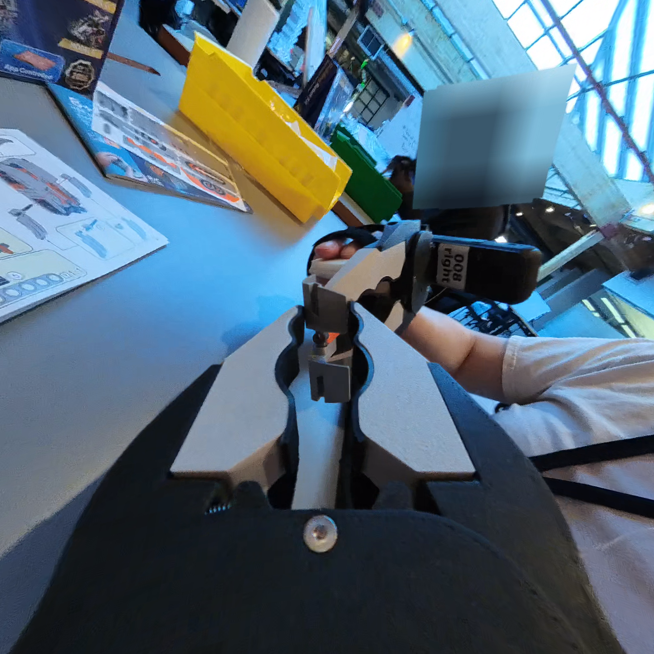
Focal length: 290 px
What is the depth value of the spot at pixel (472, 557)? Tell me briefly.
From where the picture was taken, the spot at pixel (472, 557) is about 4.6 cm away.
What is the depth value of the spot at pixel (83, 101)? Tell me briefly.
From where the picture was taken, the spot at pixel (83, 101) is about 30.2 cm away.
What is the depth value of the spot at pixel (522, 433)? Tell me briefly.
From where the picture was taken, the spot at pixel (522, 433) is about 33.2 cm away.
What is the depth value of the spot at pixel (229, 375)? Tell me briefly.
From where the picture was taken, the spot at pixel (229, 375) is about 9.0 cm away.
